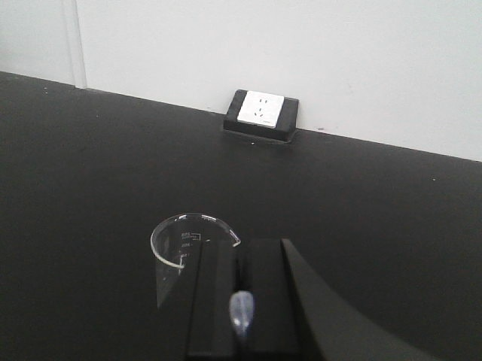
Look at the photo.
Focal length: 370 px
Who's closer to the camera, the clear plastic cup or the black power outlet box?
clear plastic cup

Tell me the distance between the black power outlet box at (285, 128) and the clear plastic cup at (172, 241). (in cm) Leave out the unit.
47.4

